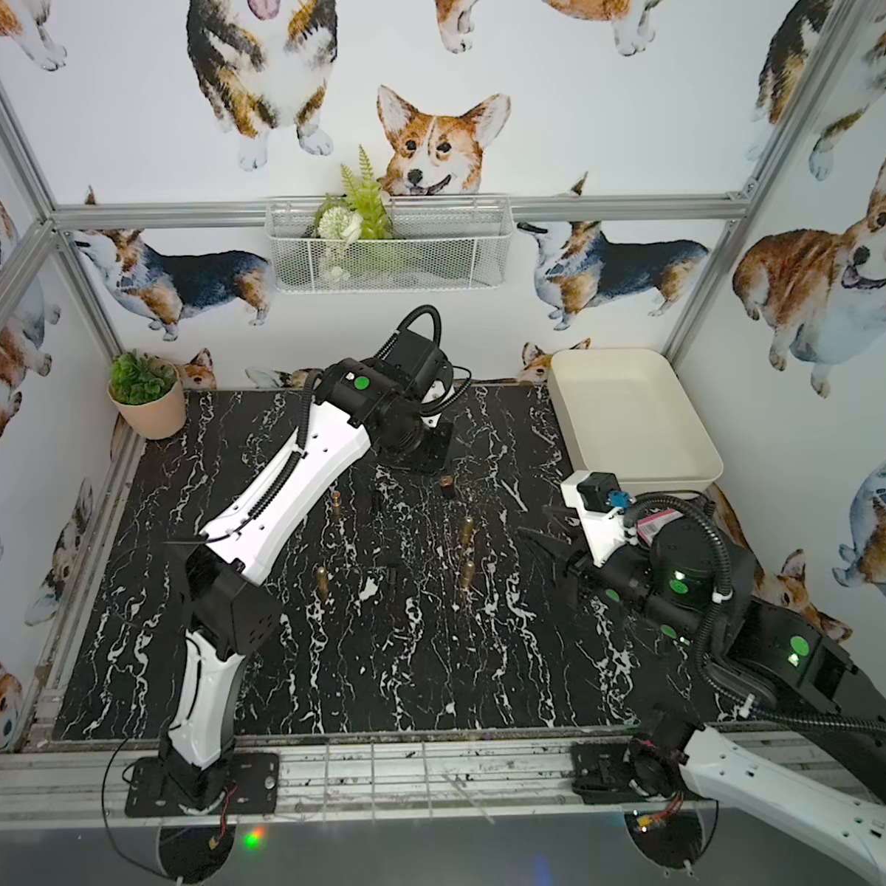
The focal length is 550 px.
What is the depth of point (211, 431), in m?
1.17
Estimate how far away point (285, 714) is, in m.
0.81
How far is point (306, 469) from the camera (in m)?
0.52
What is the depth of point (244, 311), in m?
1.12
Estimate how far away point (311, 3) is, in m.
0.74
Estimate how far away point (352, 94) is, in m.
0.83
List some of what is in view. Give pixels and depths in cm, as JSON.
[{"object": "aluminium front rail", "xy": [55, 789], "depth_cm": 76.4}, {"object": "potted green plant", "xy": [147, 388], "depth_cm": 105.5}, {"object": "artificial fern with flower", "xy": [357, 214], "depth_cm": 83.2}]
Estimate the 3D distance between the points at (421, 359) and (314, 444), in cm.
17.0
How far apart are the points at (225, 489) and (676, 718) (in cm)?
80.8
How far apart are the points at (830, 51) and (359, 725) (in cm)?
115.7
